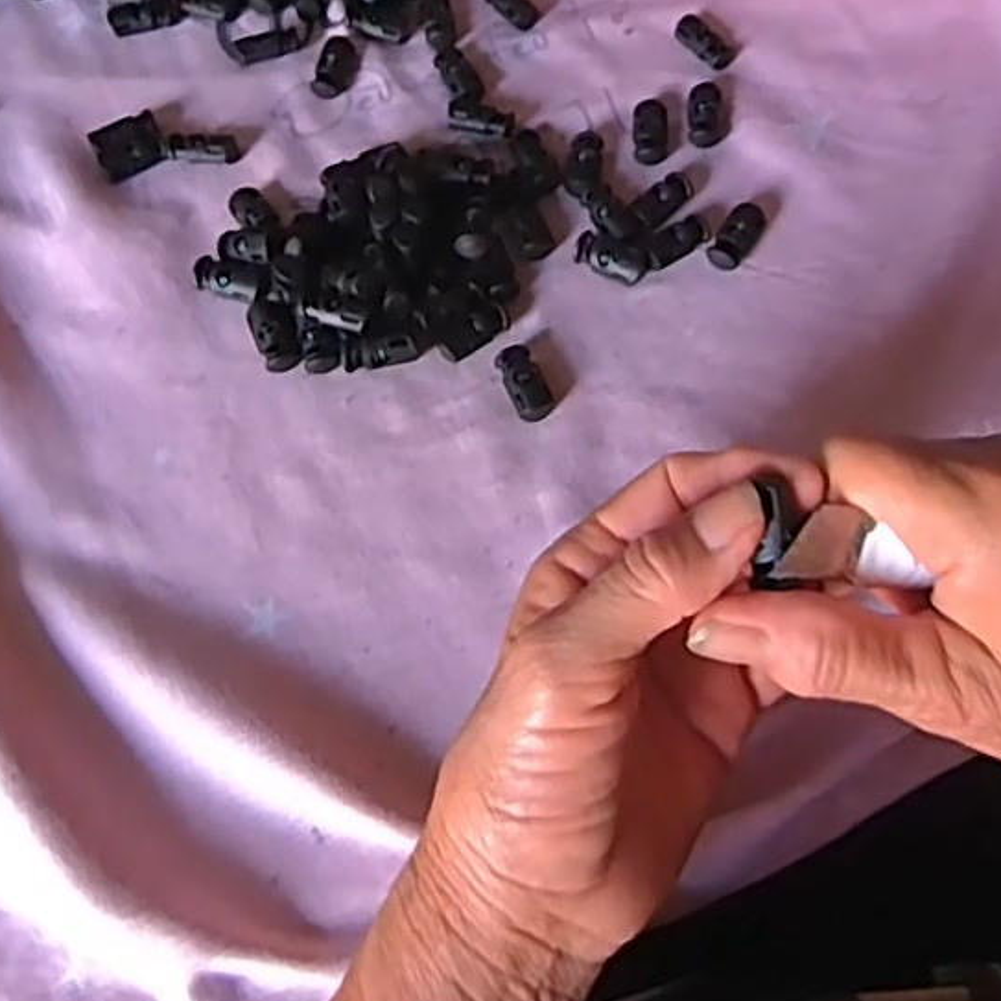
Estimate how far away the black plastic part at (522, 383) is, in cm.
36.4
